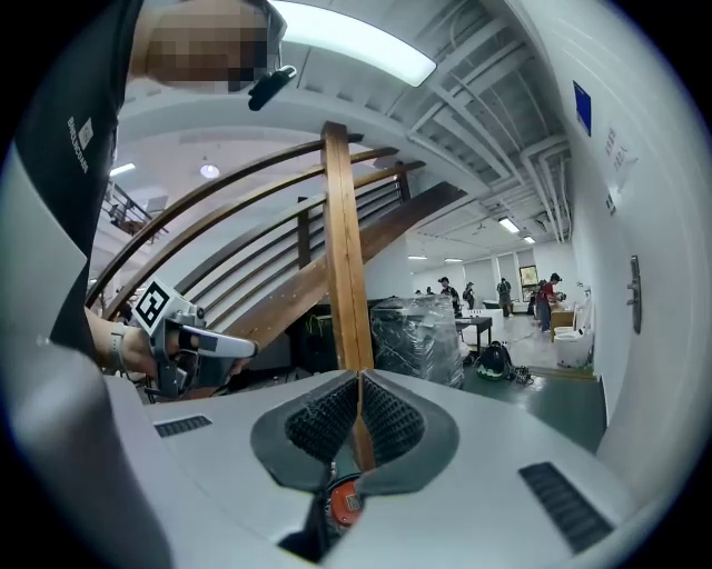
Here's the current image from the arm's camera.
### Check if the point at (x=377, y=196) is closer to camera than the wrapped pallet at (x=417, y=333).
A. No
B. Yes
A

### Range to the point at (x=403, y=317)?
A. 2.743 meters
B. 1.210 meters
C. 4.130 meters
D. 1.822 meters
B

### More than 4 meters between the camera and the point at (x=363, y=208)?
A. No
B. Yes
A

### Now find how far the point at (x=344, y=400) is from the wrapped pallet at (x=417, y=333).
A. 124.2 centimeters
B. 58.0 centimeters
A

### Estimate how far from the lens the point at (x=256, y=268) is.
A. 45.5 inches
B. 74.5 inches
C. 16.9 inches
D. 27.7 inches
B

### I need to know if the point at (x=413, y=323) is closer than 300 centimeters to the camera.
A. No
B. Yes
B

